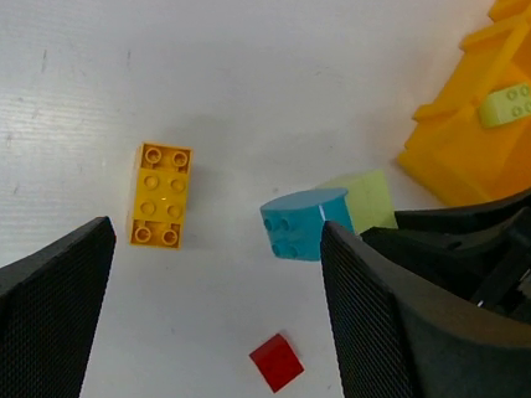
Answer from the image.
If the light green lego @ (506, 104) tows the teal-blue brick @ (294, 216) behind it, which way is the pair heading in the image, right or left?
Options: left | right
Answer:
right
If the image were mistakenly rotated 180 degrees, which side of centre would the light green lego @ (506, 104) land on, right or left?
Options: right | left
Answer:
left
Subtracting the camera distance of the teal-blue brick @ (294, 216) from that of the light green lego @ (506, 104), is the result positive or negative?
Options: positive | negative
Answer:
positive
With scissors working down from the picture's top, which of the light green lego @ (506, 104) or the teal-blue brick @ (294, 216) do they reach first?
Options: the teal-blue brick | the light green lego
Answer:
the light green lego
If you cropped rows off the bottom of the photo one at a time, which of the teal-blue brick @ (294, 216) or the light green lego @ (506, 104) would disappear first?
Options: the teal-blue brick | the light green lego
Answer:
the teal-blue brick
